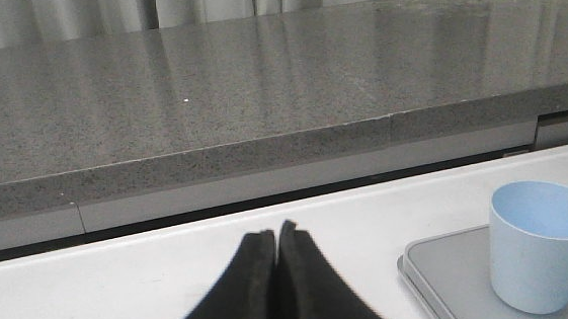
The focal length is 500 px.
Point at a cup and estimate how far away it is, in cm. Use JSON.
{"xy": [543, 222], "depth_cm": 39.9}
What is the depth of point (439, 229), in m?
0.548
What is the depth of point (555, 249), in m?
0.349
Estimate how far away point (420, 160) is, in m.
0.652
